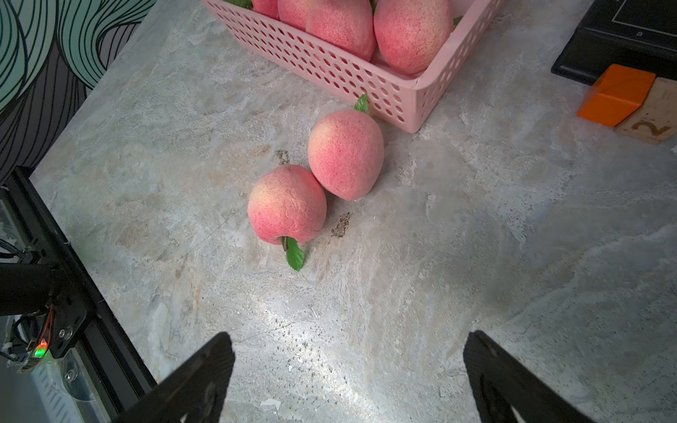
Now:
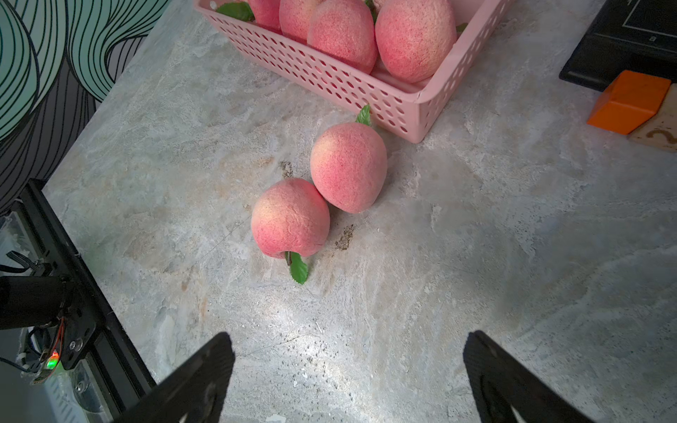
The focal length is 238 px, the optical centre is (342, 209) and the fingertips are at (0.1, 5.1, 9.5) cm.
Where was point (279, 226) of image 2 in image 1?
[276, 210]
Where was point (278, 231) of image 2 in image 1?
[275, 215]
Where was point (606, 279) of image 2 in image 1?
[592, 264]
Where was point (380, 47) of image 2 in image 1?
[378, 37]
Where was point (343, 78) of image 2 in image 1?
[342, 66]
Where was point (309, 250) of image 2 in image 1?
[306, 236]
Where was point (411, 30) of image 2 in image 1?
[409, 20]
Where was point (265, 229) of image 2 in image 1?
[262, 213]
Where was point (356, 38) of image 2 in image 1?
[355, 27]
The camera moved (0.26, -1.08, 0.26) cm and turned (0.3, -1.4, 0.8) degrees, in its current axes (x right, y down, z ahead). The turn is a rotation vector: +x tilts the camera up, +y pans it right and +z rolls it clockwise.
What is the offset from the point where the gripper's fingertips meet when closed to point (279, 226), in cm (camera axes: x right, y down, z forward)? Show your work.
Same point in image 1: (276, 210)
Lens distortion: small, but non-square pixels can throw off triangulation
Depth ≈ 20.3 cm
Right of the camera ≈ -5.4 cm
Down from the camera ≈ 1.3 cm
Offset = (right, down, depth) − fingertips = (-5.4, 1.3, 20.3) − (0.1, 5.1, 9.5) = (-5.5, -3.8, 10.8) cm
Between the fingers? no
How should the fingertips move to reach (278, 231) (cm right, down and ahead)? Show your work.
Same point in image 1: (275, 215)
Lens distortion: small, but non-square pixels can throw off triangulation
Depth ≈ 20.3 cm
Right of the camera = (x − centre x) × depth ÷ focal length = (278 − 342) × 20.3 ÷ 238 = -5.5 cm
Down from the camera = (y − centre y) × depth ÷ focal length = (231 − 209) × 20.3 ÷ 238 = 1.9 cm
Offset = (right, down, depth) − fingertips = (-5.5, 1.9, 20.3) − (0.1, 5.1, 9.5) = (-5.6, -3.2, 10.8) cm
Between the fingers? no
